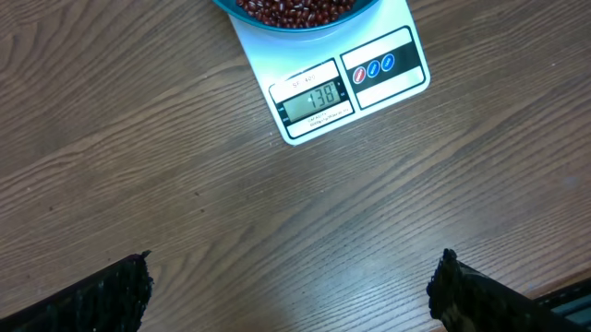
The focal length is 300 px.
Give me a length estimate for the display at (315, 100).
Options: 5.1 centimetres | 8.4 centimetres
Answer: 5.1 centimetres
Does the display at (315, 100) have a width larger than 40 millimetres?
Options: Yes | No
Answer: No
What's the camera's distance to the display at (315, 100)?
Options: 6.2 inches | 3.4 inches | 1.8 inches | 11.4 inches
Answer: 11.4 inches
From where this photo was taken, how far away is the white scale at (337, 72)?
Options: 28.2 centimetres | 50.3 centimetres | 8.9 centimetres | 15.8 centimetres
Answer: 28.2 centimetres
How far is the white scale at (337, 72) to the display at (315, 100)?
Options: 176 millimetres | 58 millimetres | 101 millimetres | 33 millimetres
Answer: 33 millimetres
